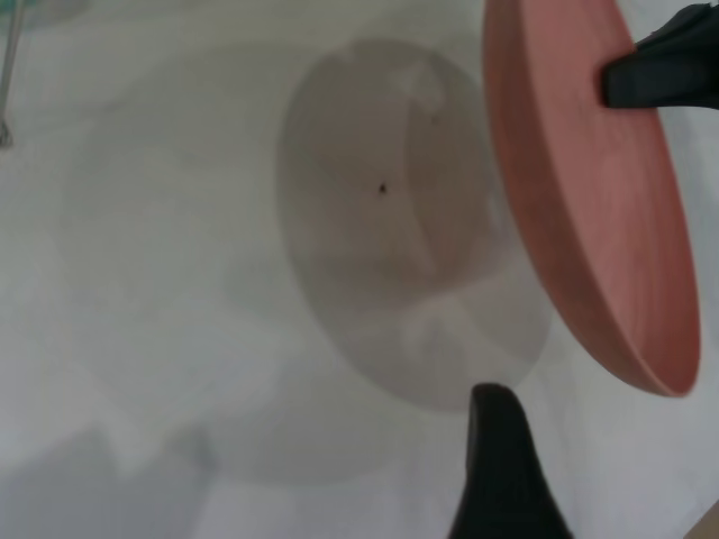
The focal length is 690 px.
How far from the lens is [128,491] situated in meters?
0.248

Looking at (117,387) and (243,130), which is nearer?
(117,387)

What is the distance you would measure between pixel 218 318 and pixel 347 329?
65mm

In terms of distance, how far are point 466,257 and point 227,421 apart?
168 mm

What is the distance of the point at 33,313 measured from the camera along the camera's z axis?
9.56 inches

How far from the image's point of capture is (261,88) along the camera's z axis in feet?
1.060

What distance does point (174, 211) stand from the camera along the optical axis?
0.928 ft

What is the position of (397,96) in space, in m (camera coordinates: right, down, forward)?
(0.016, -0.099, 0.376)

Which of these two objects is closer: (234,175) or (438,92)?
(234,175)

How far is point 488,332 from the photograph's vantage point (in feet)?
1.241

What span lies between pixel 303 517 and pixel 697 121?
48.9cm

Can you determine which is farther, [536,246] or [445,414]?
[445,414]

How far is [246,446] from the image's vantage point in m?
0.279

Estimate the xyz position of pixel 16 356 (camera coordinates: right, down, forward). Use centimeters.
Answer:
(-11.9, 2.7, 23.7)

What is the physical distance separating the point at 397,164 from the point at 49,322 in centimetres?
19.1

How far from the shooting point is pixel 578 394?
0.413 meters

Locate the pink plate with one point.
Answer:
[583,213]

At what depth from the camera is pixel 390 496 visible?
315mm
